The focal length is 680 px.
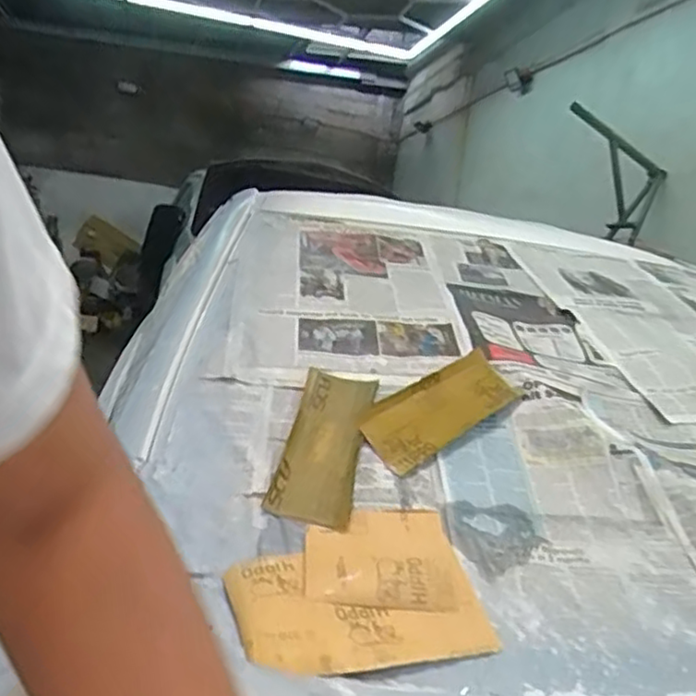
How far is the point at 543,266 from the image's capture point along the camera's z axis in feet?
4.124

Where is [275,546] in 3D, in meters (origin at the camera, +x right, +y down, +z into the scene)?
(-0.071, 0.194, 0.661)

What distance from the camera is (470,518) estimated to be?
2.367 feet

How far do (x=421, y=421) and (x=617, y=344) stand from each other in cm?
40.9

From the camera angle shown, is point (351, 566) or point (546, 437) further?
point (546, 437)

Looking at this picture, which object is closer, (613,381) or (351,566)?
(351,566)

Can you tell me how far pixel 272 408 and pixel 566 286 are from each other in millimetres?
662

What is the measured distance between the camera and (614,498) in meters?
0.770

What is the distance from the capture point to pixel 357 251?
1.171 metres

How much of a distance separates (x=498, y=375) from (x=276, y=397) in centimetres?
29.4

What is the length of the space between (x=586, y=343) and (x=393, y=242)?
38.3cm

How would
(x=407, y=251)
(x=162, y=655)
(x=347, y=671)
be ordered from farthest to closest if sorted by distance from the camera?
(x=407, y=251)
(x=347, y=671)
(x=162, y=655)

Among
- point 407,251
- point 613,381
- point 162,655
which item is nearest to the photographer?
point 162,655

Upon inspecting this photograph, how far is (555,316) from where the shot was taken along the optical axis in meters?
1.080

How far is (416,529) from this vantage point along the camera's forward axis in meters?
0.699

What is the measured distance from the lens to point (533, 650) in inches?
24.16

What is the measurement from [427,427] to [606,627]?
0.918 feet

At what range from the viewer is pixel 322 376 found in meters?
0.858

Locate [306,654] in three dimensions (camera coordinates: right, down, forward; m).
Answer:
(-0.033, 0.248, 0.546)

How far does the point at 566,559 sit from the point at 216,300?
601 millimetres

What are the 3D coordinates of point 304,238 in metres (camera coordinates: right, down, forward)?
(-0.077, -0.191, 1.188)

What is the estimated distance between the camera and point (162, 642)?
301mm

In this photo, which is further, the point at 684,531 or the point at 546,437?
the point at 546,437
